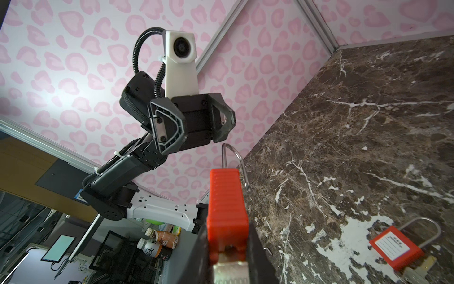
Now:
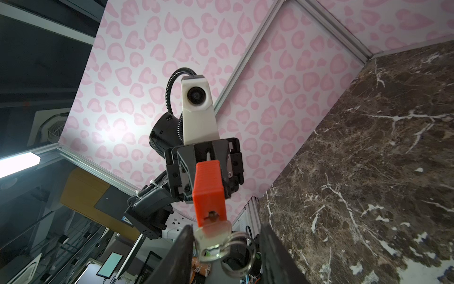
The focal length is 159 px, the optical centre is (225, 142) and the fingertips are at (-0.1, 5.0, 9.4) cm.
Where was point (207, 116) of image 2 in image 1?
[191, 72]
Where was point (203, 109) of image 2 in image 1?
[188, 61]
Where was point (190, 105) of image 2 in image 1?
[175, 56]
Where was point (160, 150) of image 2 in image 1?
[136, 107]
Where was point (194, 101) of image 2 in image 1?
[179, 53]
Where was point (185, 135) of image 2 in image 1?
[167, 90]
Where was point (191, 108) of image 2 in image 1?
[177, 59]
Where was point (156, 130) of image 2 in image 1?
[131, 86]
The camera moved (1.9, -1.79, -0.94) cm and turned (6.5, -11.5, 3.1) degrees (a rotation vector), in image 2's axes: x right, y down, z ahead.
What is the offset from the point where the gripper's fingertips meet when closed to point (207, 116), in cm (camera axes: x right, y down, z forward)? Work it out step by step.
In image 1: (191, 72)
Lens distortion: small, but non-square pixels can throw off triangulation
Depth by eye: about 20.4 cm
Right of the camera: about -2.3 cm
Down from the camera: about -3.1 cm
Offset = (right, down, depth) - fingertips = (-2.3, -3.1, 20.4) - (-0.1, 5.0, 9.4) = (-2.2, -8.1, 11.0) cm
Is that point where the fingertips would close? no
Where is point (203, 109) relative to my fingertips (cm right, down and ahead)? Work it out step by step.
In image 1: (188, 61)
Lens distortion: small, but non-square pixels can throw off triangulation
Depth by eye: about 19.4 cm
Right of the camera: about -2.7 cm
Down from the camera: about -3.8 cm
Offset = (right, down, depth) - fingertips = (-2.7, -3.8, 19.4) - (-0.1, 5.0, 9.4) = (-2.6, -8.8, 10.0) cm
Is that point where the fingertips would close? no
